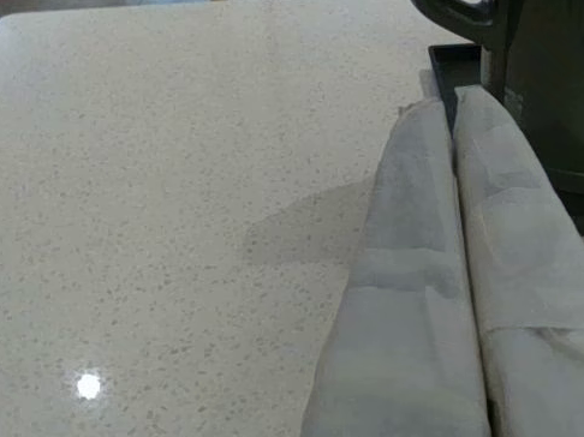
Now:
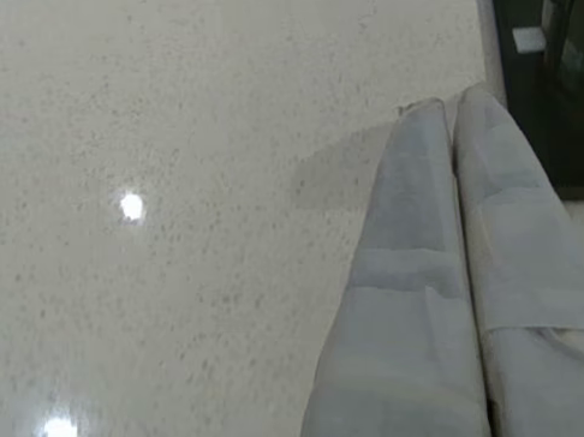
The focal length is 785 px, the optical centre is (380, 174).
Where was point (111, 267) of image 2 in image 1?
[51, 330]
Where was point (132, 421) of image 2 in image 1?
out of view
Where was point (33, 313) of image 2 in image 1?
out of view
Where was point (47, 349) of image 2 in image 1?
out of view
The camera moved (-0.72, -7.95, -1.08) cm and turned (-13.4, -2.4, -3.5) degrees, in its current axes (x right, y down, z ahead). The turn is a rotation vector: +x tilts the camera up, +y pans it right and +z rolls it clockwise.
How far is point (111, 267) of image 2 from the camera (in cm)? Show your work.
Same point in image 1: (51, 330)
Lens distortion: small
Without the rotation = (51, 330) rotated by (13.4, 2.4, 3.5) degrees = (91, 125)
Disparity in y = 125 − 267 = -142 px
Pixels from centre = 125 − 174 = -49 px
Depth = (focal length × move down − pixels from centre × move ahead) / disparity = (785 × (-7.95) − (-49) × (-1.08)) / (-142) = (-6240.75 − 52.92) / (-142) = -6293.67 / (-142) = 44.3 cm
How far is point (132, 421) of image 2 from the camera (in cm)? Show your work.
Same point in image 1: out of view, so can't triangulate
Estimated depth ≈ 38.0 cm
